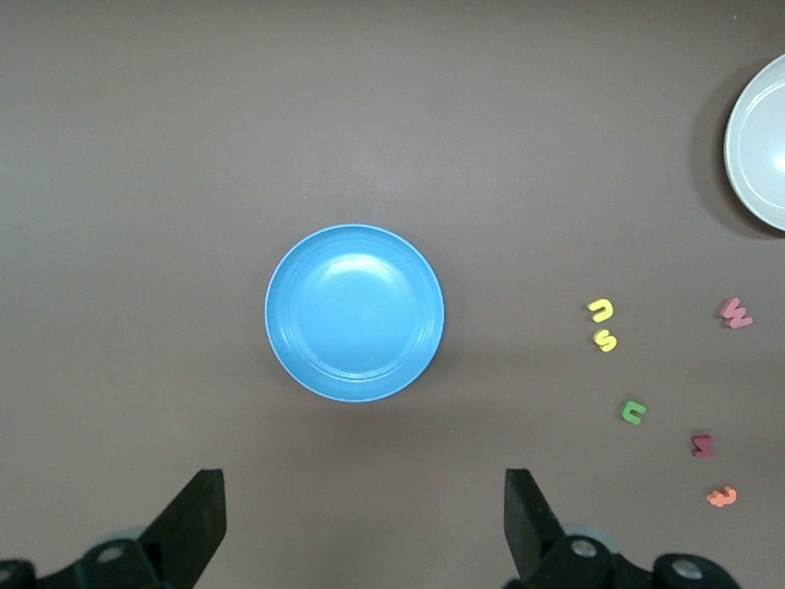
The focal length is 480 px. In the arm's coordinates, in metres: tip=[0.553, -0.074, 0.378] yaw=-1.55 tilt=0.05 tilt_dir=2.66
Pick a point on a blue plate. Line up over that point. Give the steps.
Blue plate: at (356, 303)
Spot straight below the gripper: (395, 311)
Offset right in the image ≈ -0.044 m
Offset up in the image ≈ 0.010 m
Image right, in the arm's axes = (cos(yaw), sin(yaw)) = (cos(-1.55), sin(-1.55)) = (0.021, -1.000)
Image up, in the arm's axes = (-sin(yaw), cos(yaw)) = (1.000, 0.021)
Move = offset right × image right + offset up × image up = -0.044 × (0.021, -1.000) + 0.010 × (1.000, 0.021) = (0.009, 0.044) m
Target = tip + move = (0.553, -0.074) + (0.009, 0.044) = (0.562, -0.030) m
Length of the move = √(0.009² + 0.044²) = 0.045 m
Lined up before the move (within 0.02 m)? 0.045 ≥ 0.02, so no
